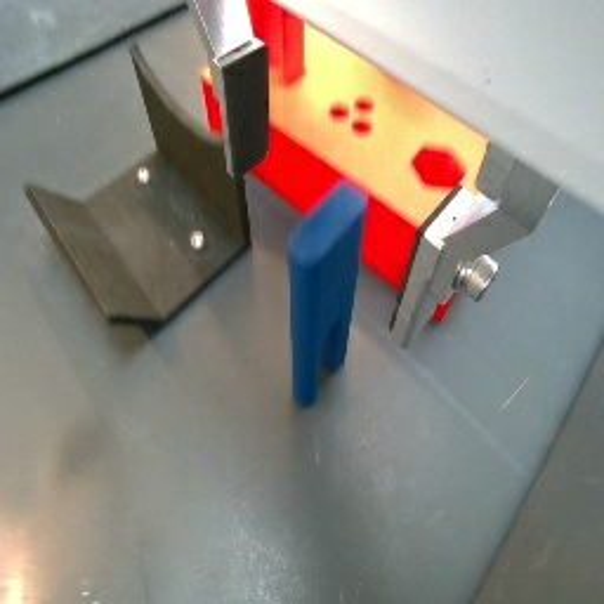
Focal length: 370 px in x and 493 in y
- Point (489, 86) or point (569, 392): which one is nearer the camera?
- Of point (569, 392) and point (489, 86), the one nearer the lens is point (489, 86).
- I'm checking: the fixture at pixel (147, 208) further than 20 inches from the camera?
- No
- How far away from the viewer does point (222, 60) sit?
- Point (222, 60) is at a depth of 5 inches.
